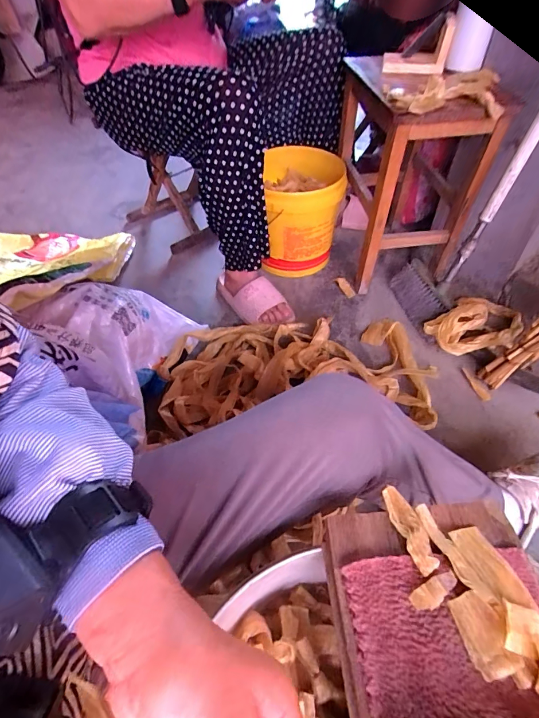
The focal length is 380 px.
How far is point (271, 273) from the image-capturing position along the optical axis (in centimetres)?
101.8

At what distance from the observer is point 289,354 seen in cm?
77.4

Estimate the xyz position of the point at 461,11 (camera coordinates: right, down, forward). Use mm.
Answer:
(368, -668, 725)

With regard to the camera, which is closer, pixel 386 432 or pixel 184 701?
pixel 184 701

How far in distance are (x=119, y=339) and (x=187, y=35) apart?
590mm

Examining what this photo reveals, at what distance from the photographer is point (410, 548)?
0.990 feet

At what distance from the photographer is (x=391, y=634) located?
270 mm

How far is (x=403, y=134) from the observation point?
677mm

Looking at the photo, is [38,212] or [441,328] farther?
[38,212]

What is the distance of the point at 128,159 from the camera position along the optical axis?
4.761 feet

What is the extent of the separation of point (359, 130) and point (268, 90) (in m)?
0.761

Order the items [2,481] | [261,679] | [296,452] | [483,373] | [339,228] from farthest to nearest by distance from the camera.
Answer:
1. [339,228]
2. [483,373]
3. [296,452]
4. [2,481]
5. [261,679]

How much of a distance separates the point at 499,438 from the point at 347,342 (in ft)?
1.175

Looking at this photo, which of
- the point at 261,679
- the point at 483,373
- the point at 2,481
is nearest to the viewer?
the point at 261,679

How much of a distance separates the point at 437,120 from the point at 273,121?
451 millimetres

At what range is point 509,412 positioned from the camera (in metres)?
0.751

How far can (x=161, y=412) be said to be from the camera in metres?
0.706

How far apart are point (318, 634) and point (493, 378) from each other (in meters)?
0.617

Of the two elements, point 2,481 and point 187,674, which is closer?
point 187,674

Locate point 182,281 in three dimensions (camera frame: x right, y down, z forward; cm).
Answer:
(-23.8, -21.0, 102.1)

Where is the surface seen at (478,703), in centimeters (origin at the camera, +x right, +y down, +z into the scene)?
(13.6, 22.4, 24.6)

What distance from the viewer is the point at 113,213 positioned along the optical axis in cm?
127.2

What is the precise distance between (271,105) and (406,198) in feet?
1.472
